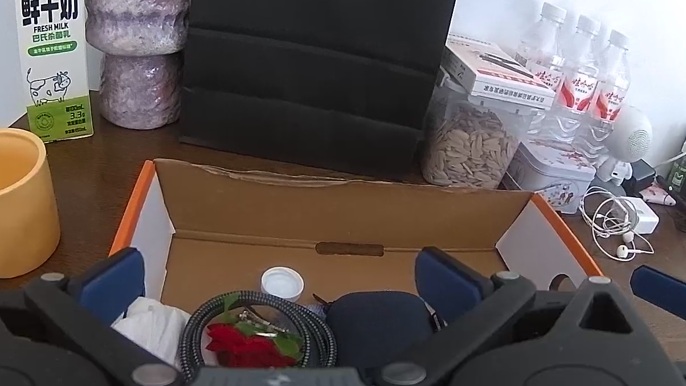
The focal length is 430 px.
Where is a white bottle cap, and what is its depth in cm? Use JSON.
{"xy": [281, 283], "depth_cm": 29.5}
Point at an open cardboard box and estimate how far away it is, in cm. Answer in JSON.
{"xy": [340, 210], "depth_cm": 32.8}
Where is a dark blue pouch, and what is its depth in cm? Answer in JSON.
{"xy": [374, 327], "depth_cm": 23.8}
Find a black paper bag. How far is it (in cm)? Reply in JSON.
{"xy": [322, 4], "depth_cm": 39.3}
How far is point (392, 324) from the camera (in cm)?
23.9
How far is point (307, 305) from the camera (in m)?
0.287
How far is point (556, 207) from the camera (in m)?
0.438
